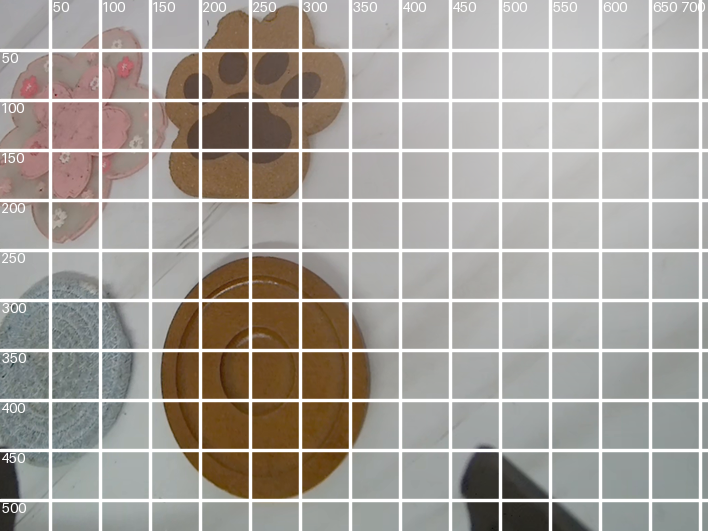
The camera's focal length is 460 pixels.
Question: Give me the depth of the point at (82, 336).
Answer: Maybe 9.9 inches.

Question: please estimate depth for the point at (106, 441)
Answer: Maybe 9.6 inches.

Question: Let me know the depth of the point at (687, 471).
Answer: 8.5 inches, roughly.

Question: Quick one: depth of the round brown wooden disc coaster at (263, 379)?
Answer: 9.2 inches or so.

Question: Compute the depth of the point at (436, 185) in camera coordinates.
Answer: Depth: 9.7 inches.

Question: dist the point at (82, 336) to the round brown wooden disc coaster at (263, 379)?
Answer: Best guess: 4.7 inches.

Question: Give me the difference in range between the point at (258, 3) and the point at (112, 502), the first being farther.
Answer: Something like 1.7 inches.

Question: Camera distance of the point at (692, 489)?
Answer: Approximately 8.5 inches.

